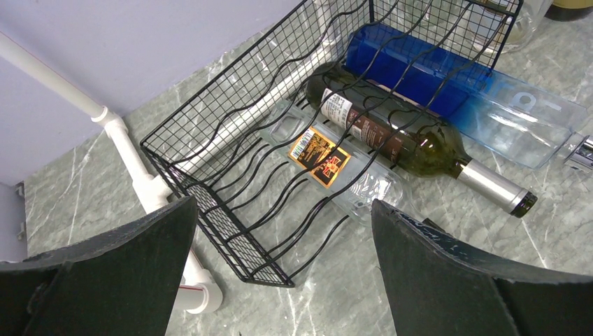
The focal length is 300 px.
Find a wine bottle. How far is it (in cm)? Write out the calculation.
Position in the image: (423, 148)
Edge pixels: (308, 81), (533, 205)
Apparent size = sqrt((533 - 308)**2 + (205 - 81)**2) = 257 px
Actual size ~ 28.9 cm
Distance = focal length * actual size / apparent size = 300 * 28.9 / 257 = 33.7 cm
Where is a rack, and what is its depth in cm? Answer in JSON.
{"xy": [204, 147], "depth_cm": 42.5}
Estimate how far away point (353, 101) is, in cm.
37.0
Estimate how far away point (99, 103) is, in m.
0.535
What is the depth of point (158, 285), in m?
0.108
